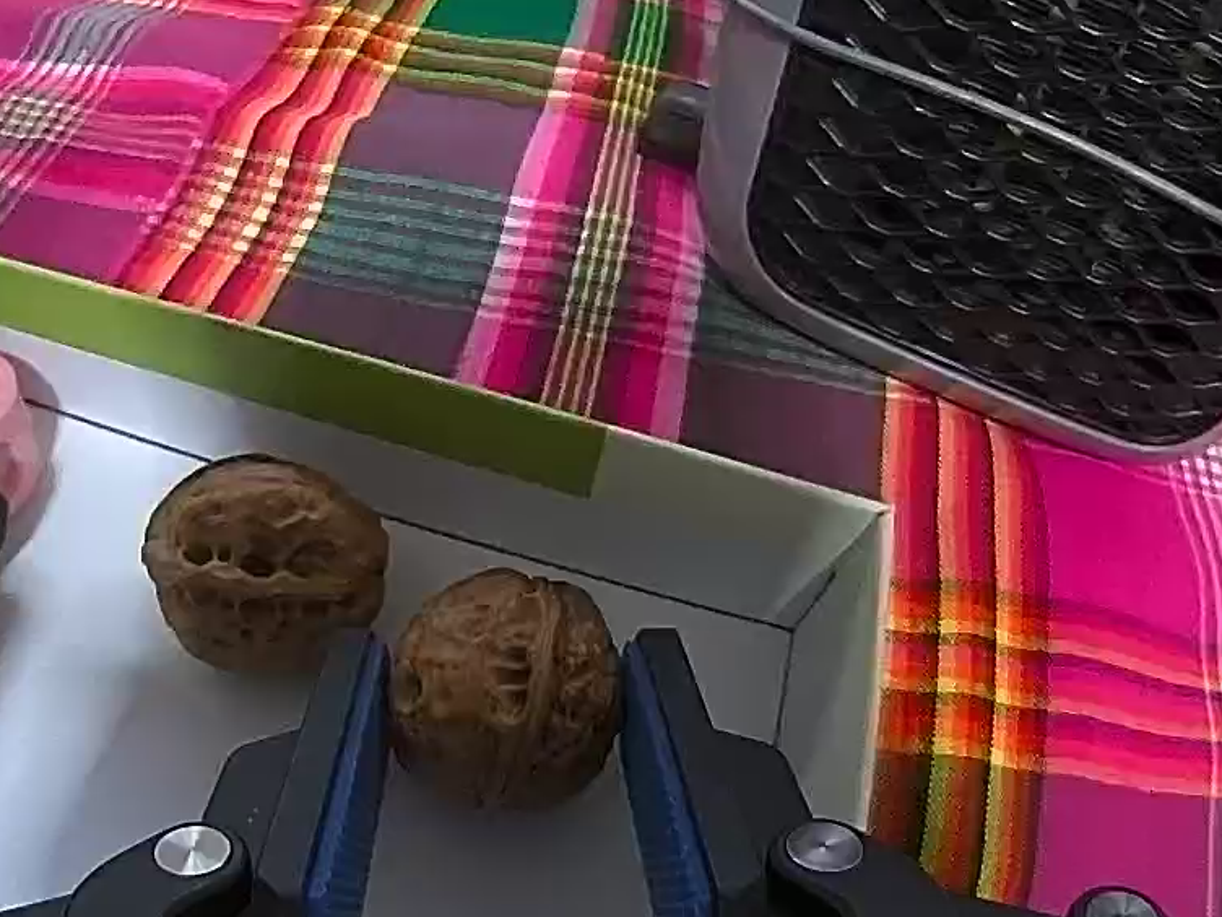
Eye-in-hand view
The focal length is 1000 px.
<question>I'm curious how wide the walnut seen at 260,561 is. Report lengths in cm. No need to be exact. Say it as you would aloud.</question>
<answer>Three centimetres.</answer>
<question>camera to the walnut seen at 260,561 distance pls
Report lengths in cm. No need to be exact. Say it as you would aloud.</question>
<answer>Twelve centimetres.</answer>
